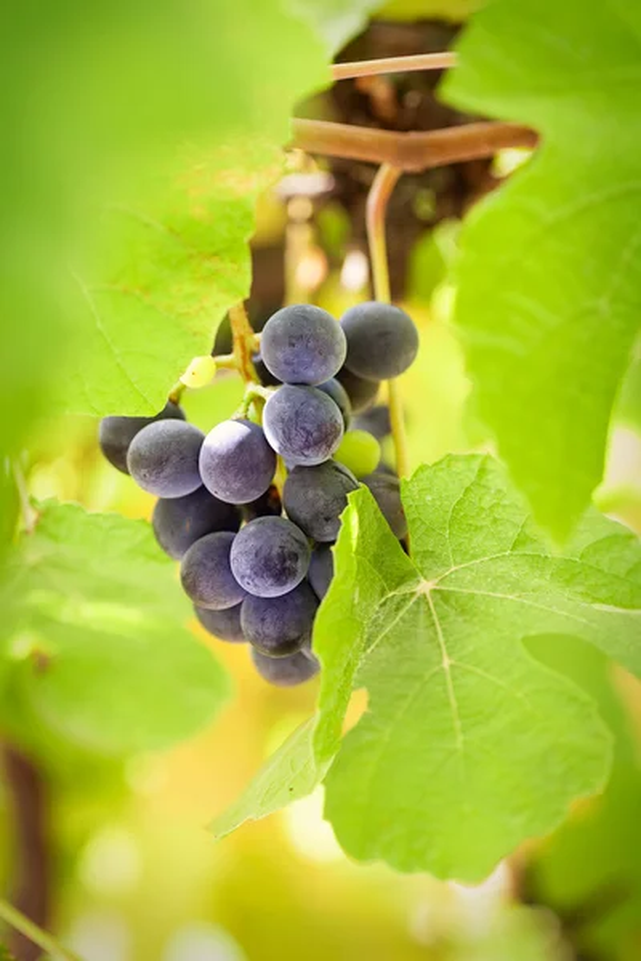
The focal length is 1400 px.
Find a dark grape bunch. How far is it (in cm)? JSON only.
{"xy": [241, 495], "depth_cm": 24.0}
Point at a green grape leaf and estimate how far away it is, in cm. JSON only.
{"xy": [165, 279], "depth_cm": 23.3}
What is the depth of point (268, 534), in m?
0.238
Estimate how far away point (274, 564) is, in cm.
23.5
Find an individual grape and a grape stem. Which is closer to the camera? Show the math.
Individual grape: at (191, 519), depth ≈ 25.5 cm
Grape stem: at (382, 292), depth ≈ 30.6 cm
Compare the depths: 25.5 < 30.6
Answer: individual grape
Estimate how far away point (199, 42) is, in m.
0.186
